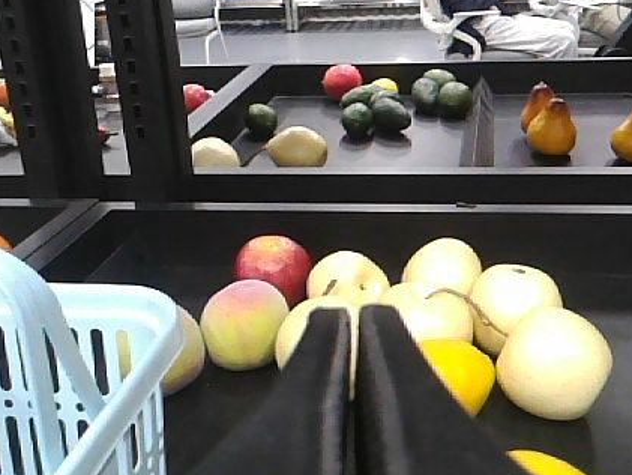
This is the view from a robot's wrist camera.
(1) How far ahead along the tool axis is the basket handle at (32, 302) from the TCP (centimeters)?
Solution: 15.5 centimetres
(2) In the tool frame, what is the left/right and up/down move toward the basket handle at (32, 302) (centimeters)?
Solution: 12.2 centimetres left; 8.0 centimetres down
